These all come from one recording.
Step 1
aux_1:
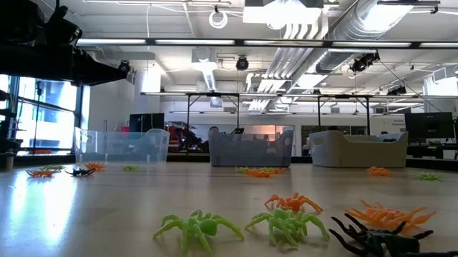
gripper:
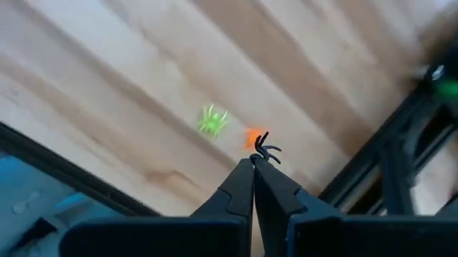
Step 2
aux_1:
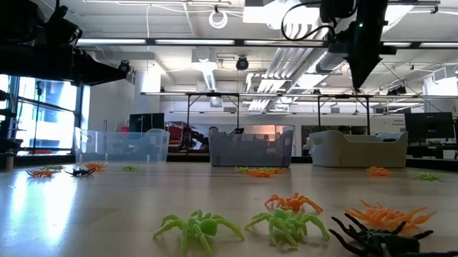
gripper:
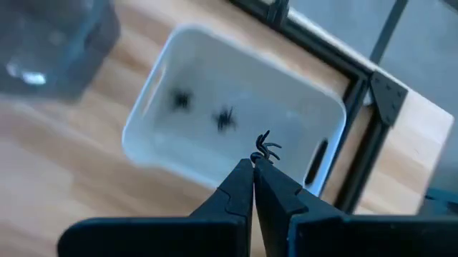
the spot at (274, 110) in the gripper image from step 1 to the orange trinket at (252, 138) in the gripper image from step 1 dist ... 39 mm
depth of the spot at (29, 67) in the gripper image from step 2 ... 261 mm
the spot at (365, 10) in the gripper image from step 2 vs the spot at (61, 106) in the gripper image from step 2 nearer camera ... the spot at (61, 106) in the gripper image from step 2
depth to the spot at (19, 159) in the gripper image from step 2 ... 256 mm
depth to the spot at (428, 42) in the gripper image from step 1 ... 270 mm
